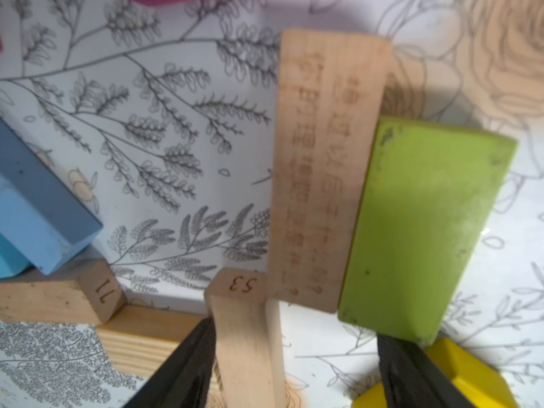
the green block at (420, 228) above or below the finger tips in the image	above
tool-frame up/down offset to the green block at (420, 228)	5.1 centimetres up
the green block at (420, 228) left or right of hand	right
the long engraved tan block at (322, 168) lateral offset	0.7 centimetres right
